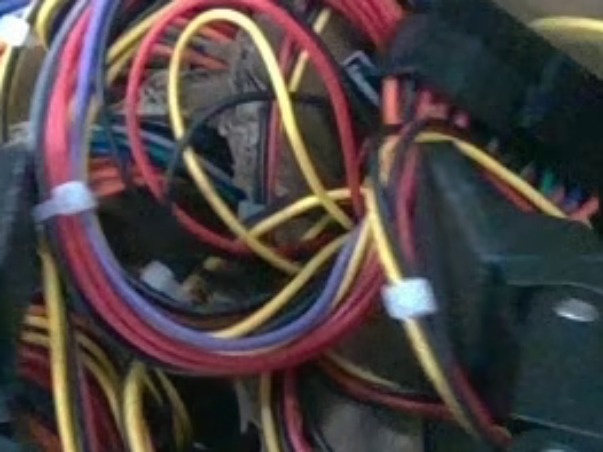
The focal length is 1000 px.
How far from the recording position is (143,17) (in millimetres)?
170

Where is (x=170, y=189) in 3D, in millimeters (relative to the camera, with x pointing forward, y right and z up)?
(164, -22, 6)

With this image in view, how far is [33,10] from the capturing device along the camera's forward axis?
184 millimetres

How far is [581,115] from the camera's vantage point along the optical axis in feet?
0.535

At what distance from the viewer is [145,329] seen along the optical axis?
0.157 m

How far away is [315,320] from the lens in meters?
0.159

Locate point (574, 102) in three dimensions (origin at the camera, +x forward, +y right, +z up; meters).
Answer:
(0.162, 0.042, 0.020)

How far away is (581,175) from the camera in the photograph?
167 millimetres

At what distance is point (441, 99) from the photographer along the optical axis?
162 millimetres

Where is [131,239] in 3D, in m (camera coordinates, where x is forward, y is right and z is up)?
(0.169, -0.029, -0.002)

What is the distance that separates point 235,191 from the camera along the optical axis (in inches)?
6.62

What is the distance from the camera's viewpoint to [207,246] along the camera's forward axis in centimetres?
16.7

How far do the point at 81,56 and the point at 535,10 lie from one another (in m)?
0.078
